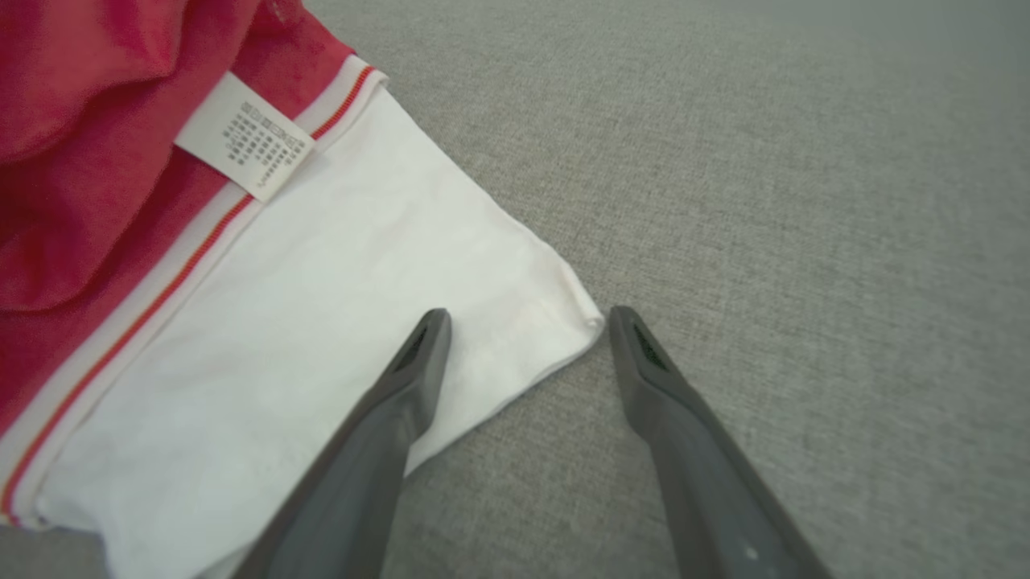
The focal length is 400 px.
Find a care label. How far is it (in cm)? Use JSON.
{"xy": [245, 133], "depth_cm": 11.5}
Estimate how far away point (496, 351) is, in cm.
9.9
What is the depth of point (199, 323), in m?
0.106
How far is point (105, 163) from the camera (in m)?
0.090
